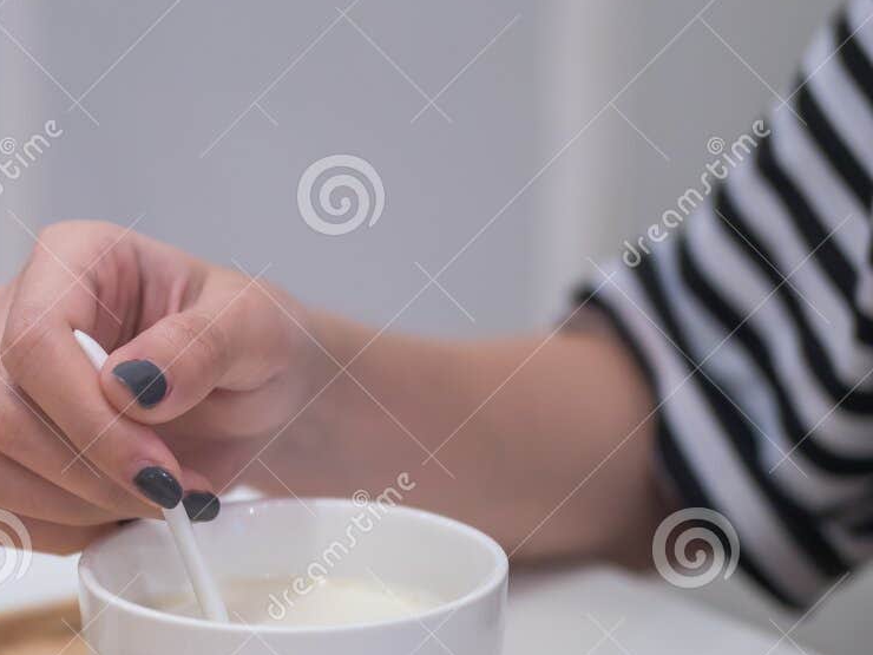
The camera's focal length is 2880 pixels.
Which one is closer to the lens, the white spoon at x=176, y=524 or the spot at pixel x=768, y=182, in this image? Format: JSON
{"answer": "white spoon at x=176, y=524"}
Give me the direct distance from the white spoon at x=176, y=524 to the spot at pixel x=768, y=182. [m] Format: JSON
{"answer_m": 0.324}
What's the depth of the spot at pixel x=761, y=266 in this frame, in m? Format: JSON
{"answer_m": 0.958}
